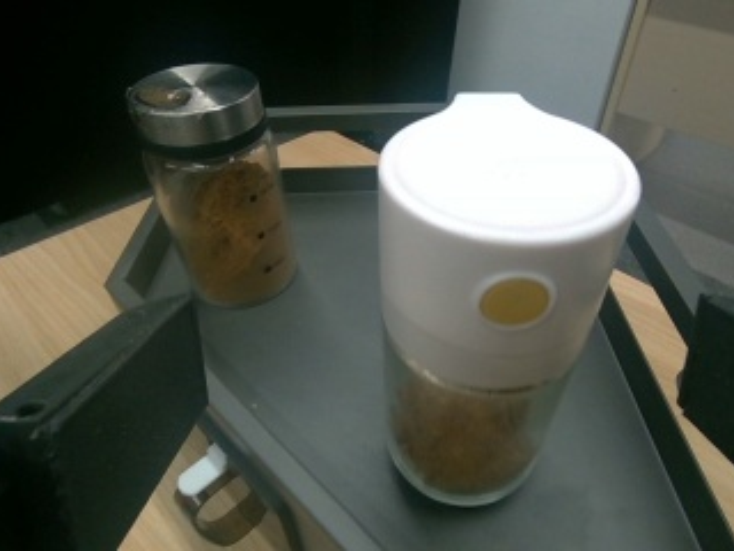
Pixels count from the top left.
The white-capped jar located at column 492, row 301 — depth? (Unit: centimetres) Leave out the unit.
10.5
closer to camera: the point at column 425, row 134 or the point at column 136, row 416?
point at column 136, row 416
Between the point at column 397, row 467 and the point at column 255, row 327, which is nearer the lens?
point at column 397, row 467
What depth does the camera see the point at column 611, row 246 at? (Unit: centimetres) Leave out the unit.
10.3
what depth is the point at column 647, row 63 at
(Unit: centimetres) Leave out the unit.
126.3
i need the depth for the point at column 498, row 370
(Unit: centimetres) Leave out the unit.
12.0
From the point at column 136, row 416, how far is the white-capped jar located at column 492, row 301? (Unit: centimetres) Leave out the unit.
6.9
